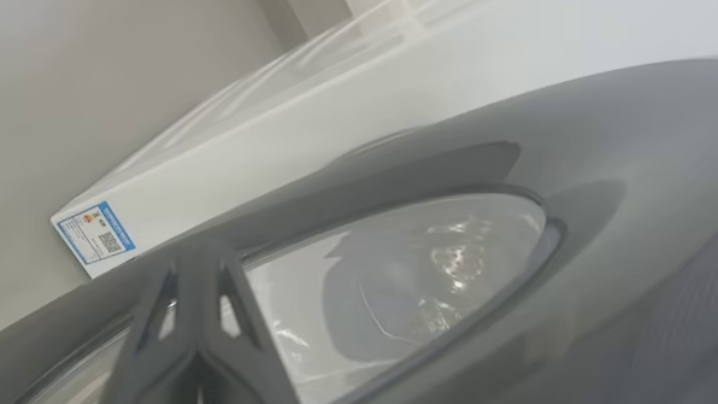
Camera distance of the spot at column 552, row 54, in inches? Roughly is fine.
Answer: 16
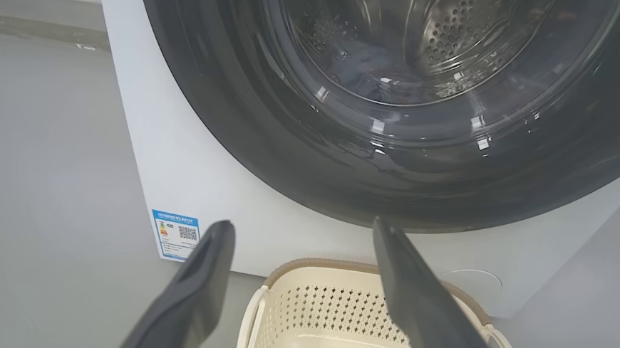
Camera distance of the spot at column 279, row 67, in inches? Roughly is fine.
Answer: 13
